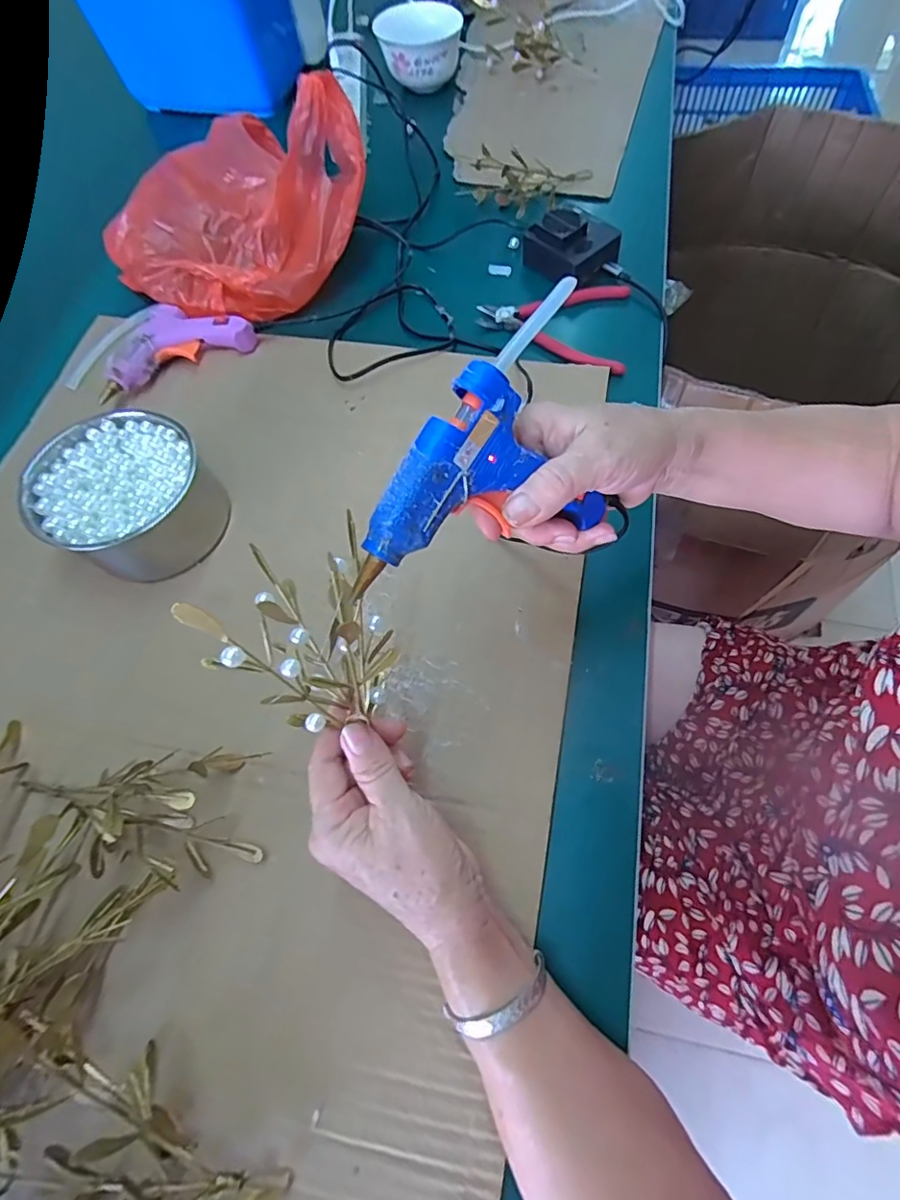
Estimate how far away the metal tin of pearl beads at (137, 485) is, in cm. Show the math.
Edge pixels: (18, 497), (230, 499)
Real size ≈ 16.3 cm
Size in the image = √((230 − 18)² + (499 − 497)²) = 212 px
Focal length ≈ 540 px
Distance from the camera = focal length × real size ÷ size in the image = 540 × 16.3 ÷ 212 = 41.5 cm
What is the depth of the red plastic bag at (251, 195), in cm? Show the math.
Edge pixels: (123, 285), (365, 149)
Real size ≈ 27.0 cm
Size in the image = √((365 − 123)² + (285 − 149)²) = 278 px
Distance from the camera = focal length × real size ÷ size in the image = 540 × 27.0 ÷ 278 = 52.4 cm
